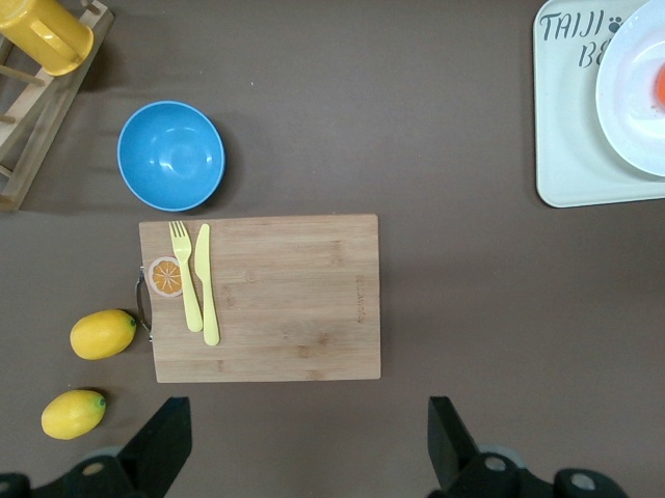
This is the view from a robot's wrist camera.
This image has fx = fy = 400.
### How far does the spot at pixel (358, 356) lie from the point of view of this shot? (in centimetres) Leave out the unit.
57.2

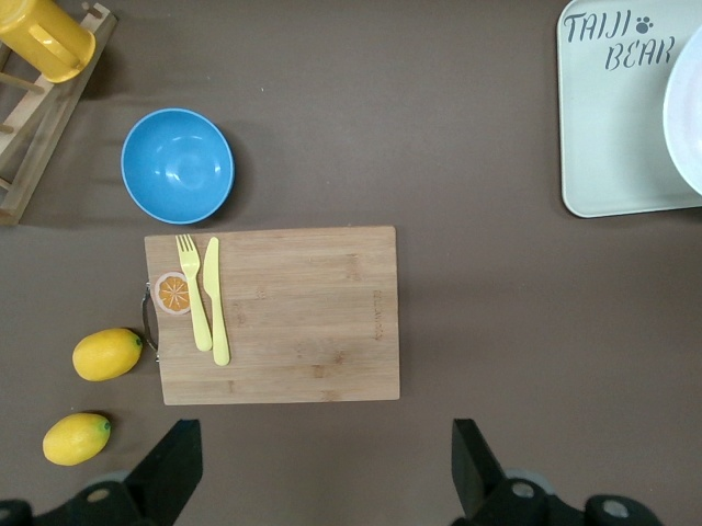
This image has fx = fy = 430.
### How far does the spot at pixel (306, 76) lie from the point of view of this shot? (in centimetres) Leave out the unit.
53.1

